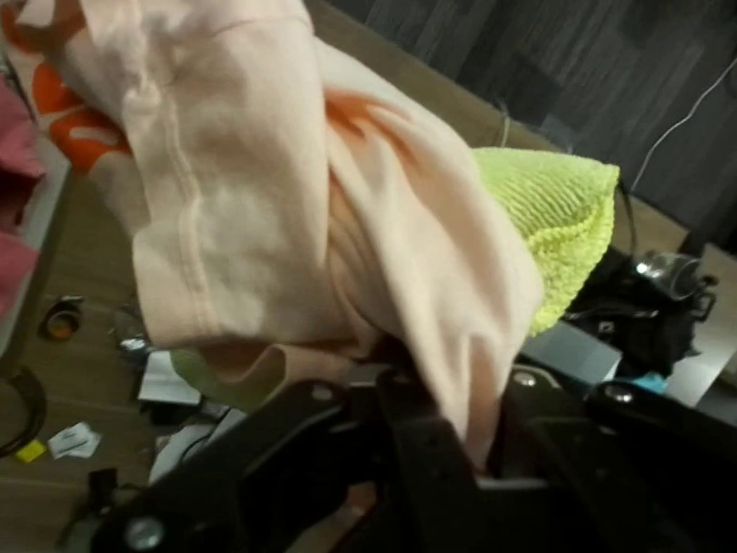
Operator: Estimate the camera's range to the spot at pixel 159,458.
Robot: approx. 1003 mm
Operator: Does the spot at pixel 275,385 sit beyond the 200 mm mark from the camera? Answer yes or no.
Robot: no
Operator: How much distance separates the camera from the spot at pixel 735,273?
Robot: approx. 1516 mm
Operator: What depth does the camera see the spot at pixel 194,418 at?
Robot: approx. 996 mm
